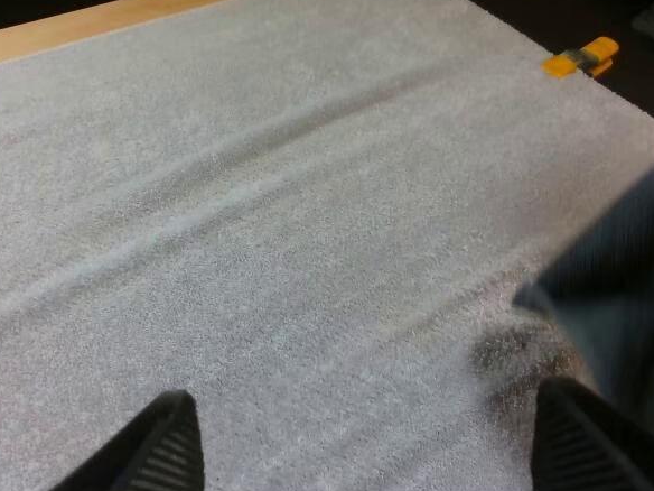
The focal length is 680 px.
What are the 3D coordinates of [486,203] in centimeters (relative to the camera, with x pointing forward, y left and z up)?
(56.2, -13.2, 3.5)

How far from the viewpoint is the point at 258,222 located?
1.705ft

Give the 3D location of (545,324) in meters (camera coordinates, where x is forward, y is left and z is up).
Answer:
(0.480, -0.155, -0.056)

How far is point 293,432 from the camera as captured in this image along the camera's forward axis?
0.404 m

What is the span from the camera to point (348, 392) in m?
0.426

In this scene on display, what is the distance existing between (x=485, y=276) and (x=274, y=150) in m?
0.205

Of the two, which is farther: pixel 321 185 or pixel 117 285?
pixel 321 185

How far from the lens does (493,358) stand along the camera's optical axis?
0.456 meters

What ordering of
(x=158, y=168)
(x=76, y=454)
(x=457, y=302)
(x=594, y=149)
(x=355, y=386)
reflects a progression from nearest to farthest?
(x=76, y=454) < (x=355, y=386) < (x=457, y=302) < (x=158, y=168) < (x=594, y=149)

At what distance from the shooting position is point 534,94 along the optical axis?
0.680 metres

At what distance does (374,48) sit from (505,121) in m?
0.158

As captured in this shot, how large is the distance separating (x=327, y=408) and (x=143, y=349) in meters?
0.122

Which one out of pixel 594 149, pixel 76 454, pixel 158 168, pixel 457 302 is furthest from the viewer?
pixel 594 149

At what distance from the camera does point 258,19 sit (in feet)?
2.345

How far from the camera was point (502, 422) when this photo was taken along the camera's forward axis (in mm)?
423

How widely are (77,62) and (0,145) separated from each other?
0.407 feet

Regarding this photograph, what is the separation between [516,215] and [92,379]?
344 mm

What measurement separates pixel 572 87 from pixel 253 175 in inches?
13.95

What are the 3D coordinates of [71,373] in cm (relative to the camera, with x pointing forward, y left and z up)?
(41.7, 15.5, -7.8)

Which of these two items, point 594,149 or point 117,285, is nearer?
point 117,285

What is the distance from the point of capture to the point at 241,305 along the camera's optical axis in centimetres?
46.5

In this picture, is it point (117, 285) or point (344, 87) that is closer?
point (117, 285)

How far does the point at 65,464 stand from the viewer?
37.9cm
